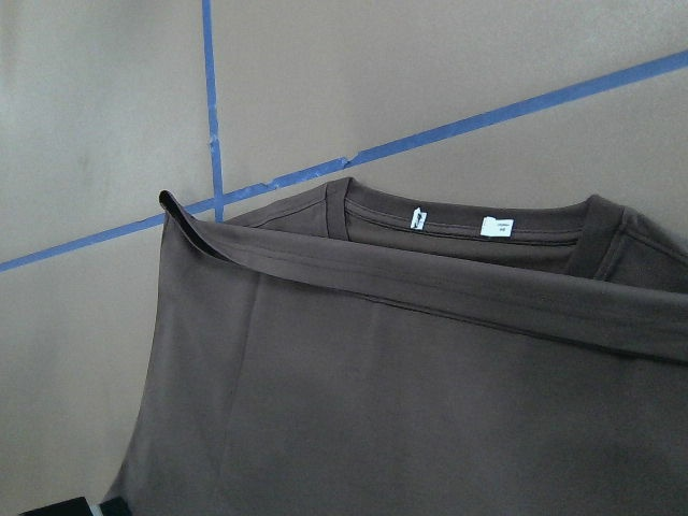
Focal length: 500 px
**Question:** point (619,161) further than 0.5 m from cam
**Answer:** no

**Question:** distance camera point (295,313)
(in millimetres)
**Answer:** 382 mm

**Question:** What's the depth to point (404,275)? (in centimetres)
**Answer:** 34.7 cm

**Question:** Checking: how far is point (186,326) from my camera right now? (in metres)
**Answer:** 0.429 m

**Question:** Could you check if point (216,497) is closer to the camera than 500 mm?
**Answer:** yes

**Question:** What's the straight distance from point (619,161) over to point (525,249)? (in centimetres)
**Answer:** 7.6 cm

